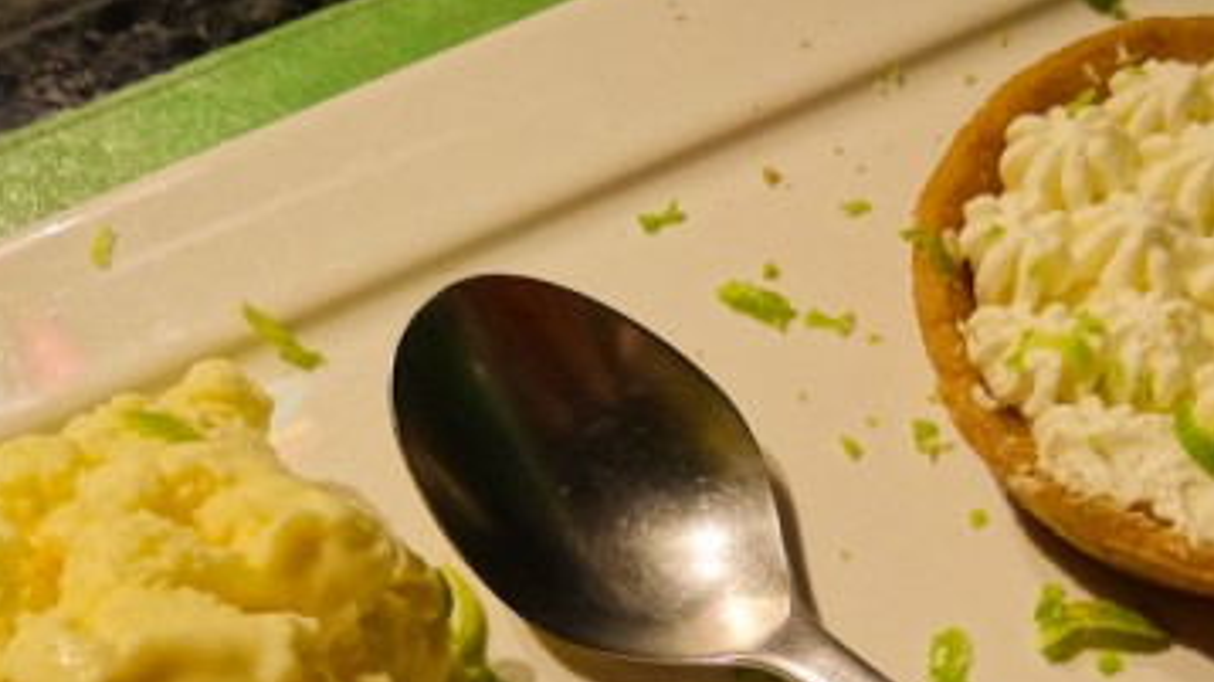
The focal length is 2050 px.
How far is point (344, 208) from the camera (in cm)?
23.6
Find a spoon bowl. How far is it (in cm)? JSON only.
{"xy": [608, 466], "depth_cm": 21.6}
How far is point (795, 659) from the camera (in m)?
0.204
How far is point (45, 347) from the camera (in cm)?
23.0
